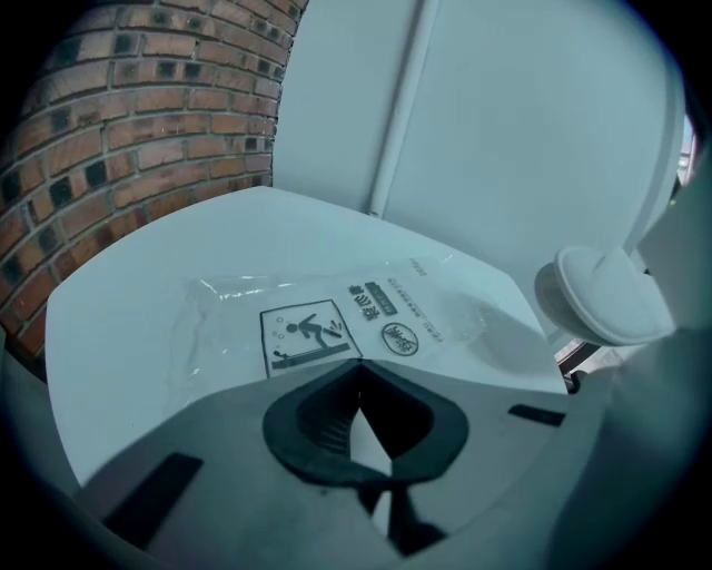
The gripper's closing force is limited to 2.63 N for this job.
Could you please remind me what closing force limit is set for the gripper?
The gripper's closing force limit is 2.63 N.
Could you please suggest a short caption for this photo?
Gripper above a clear plastic bag
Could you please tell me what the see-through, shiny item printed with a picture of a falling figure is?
It is a clear plastic bag with printed symbols and writing on it.
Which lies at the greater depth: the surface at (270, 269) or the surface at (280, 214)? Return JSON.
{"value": "surface at (280, 214)"}
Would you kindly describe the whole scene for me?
A gripper with dark, curved fingertips is held over a pale surface, seen through a wide-angle lens. A clear plastic bag with dark printing lies flat on the surface. Behind it are a plain pale panel and, on the left, a brick wall.
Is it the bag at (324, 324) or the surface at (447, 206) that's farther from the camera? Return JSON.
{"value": "surface at (447, 206)"}
